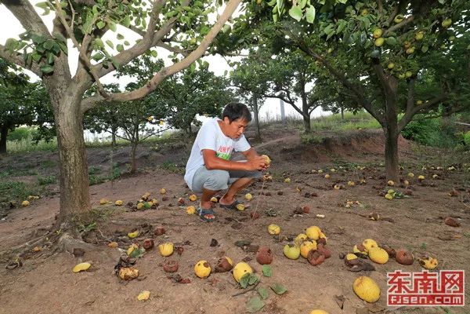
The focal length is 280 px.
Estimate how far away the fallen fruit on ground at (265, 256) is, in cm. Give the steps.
Opposite edges: (264, 246), (264, 264)
Real size ≈ 16.6 cm
Size in pixels = 264 - 246 = 18 px
Distance from the camera = focal length · real size / size in pixels = 280 · 16.6 / 18 = 258.2 cm
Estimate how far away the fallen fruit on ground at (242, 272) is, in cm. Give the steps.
Opposite edges: (233, 276), (249, 265)
Real size ≈ 16.6 cm
Size in pixels = √((249 - 233)² + (276 - 265)²) = 19 px
Distance from the camera = focal length · real size / size in pixels = 280 · 16.6 / 19 = 244.6 cm
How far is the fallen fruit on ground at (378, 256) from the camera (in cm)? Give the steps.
Opposite edges: (368, 255), (389, 255)
Real size ≈ 19.0 cm
Size in pixels = 389 - 368 = 21 px
Distance from the camera = focal length · real size / size in pixels = 280 · 19.0 / 21 = 253.3 cm
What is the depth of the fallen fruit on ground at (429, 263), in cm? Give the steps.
Opposite edges: (419, 261), (438, 261)
Real size ≈ 17.0 cm
Size in pixels = 438 - 419 = 19 px
Distance from the camera = focal length · real size / size in pixels = 280 · 17.0 / 19 = 250.5 cm
